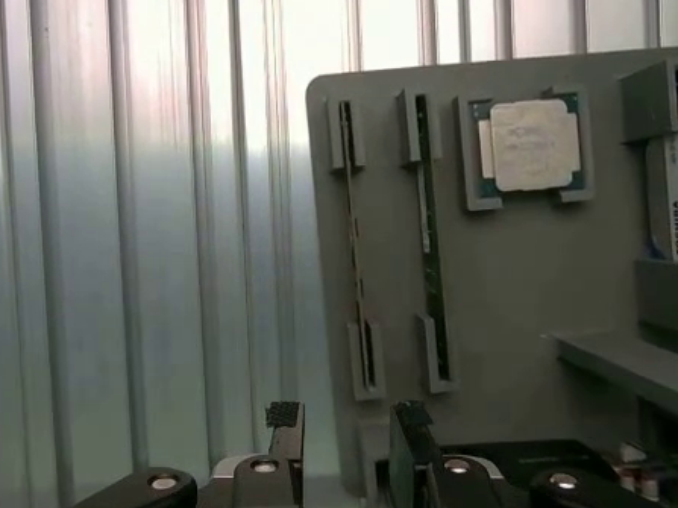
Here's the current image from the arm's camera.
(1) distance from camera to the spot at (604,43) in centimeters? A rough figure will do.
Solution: 31 cm
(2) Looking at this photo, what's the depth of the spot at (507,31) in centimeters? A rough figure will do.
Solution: 31 cm
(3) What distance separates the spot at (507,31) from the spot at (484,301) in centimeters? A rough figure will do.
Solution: 14 cm
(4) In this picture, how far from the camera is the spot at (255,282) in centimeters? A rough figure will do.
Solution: 31 cm
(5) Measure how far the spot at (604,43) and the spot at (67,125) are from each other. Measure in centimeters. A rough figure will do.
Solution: 28 cm
